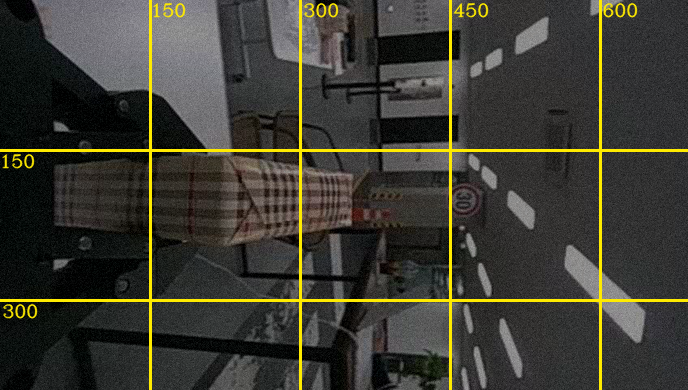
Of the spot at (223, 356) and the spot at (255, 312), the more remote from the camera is the spot at (255, 312).
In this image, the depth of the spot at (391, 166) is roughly 10.3 metres.
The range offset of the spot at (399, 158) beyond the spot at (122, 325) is 8.8 metres.
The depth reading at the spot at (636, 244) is 2.5 metres.
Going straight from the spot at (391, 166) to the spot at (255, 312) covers 8.1 metres.
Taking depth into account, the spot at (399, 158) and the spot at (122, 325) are 9.2 metres apart.
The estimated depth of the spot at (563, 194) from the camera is 3.7 metres.
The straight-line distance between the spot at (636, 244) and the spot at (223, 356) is 2.9 metres.
